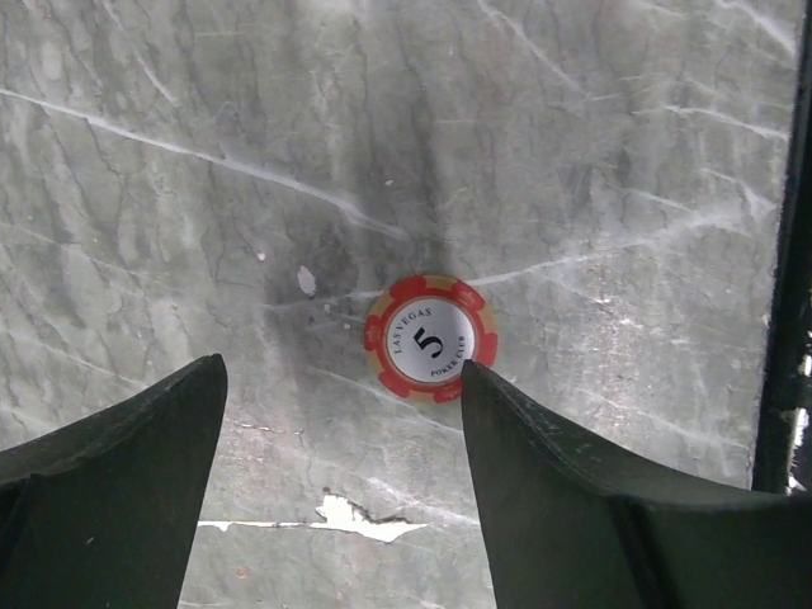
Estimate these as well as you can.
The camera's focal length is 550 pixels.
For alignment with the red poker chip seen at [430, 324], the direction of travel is right.
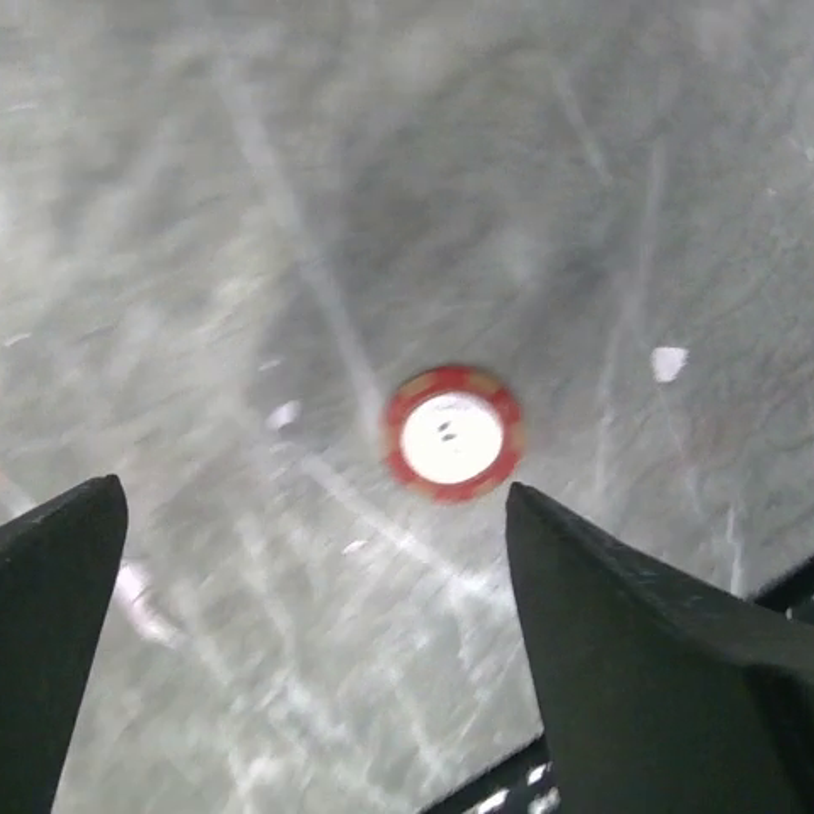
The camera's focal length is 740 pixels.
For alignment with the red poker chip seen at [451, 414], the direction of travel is right.
